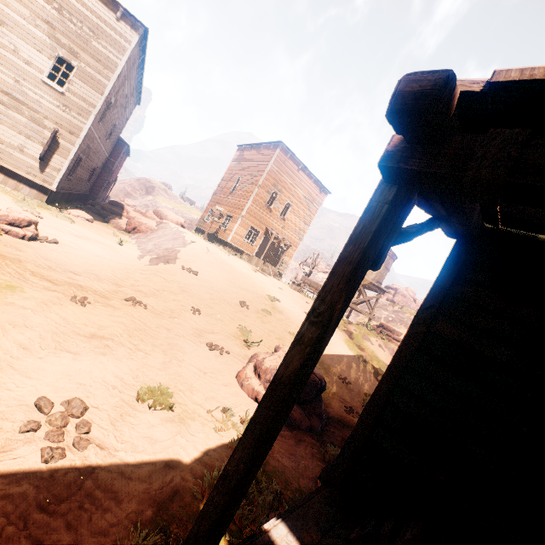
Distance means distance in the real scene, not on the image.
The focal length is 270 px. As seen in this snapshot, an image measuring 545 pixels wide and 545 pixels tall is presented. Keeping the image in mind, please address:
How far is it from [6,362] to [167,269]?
8.81m

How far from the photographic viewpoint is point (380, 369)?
582 inches

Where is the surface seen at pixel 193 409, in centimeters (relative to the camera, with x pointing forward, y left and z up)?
(466, 135, -234)

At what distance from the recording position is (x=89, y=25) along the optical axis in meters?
14.0

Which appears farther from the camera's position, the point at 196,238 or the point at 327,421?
the point at 196,238

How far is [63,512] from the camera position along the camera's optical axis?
227 cm

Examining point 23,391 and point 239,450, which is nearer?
point 239,450

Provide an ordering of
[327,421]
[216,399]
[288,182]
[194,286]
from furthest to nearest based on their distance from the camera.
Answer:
1. [288,182]
2. [194,286]
3. [327,421]
4. [216,399]

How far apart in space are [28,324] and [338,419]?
7.50 m

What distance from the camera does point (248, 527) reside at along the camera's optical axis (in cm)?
308

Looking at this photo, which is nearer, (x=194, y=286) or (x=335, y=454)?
(x=335, y=454)

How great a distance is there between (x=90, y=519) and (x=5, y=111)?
18.9m

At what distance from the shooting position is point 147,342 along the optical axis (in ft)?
20.0

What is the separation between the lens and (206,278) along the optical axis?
13.4 meters

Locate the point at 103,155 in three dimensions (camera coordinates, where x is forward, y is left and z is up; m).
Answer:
(24.02, 14.90, 10.32)

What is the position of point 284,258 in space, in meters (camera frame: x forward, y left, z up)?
(29.23, -1.32, 1.51)

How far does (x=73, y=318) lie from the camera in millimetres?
5344

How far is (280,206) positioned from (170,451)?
25019mm

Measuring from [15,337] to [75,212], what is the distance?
15.8 metres

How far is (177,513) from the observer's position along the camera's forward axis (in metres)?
2.77

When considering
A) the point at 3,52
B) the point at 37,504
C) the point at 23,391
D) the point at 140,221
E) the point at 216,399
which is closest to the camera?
the point at 37,504

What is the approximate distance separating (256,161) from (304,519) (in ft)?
90.7

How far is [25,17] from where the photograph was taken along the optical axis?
1295cm
